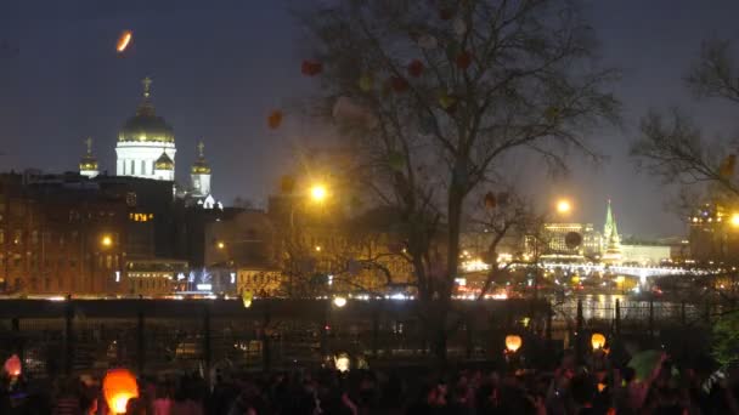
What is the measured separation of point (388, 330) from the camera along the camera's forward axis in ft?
144

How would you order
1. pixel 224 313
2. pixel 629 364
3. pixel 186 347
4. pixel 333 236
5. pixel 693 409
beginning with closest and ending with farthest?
pixel 693 409 < pixel 629 364 < pixel 333 236 < pixel 186 347 < pixel 224 313

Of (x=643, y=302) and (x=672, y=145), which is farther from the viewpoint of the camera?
(x=643, y=302)

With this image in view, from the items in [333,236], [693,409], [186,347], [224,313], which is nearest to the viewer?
[693,409]

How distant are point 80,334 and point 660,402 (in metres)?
32.1

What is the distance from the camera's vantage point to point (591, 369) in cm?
3045

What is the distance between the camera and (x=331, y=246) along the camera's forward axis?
47.0m

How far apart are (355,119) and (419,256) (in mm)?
3308

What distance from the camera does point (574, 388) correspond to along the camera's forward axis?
20156mm

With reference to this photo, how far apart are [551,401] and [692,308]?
68.5 feet

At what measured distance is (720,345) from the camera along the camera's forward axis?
32.8 m

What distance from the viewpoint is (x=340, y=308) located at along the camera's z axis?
1800 inches

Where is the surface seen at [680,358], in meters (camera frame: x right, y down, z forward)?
(7.32, 3.57, 34.81)

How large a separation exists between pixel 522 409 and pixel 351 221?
39.6 feet

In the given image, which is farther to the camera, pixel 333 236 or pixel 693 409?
pixel 333 236

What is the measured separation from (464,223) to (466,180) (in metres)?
1.31

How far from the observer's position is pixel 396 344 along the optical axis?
42062 mm

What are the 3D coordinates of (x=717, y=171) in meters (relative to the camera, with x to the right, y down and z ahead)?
(7.19, -0.74, 30.50)

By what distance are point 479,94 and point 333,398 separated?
10963 mm

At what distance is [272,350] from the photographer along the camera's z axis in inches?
1674

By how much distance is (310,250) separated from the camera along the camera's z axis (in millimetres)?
52781

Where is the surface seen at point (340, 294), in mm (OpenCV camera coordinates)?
(-676, 2057, 34938)

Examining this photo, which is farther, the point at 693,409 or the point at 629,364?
the point at 629,364
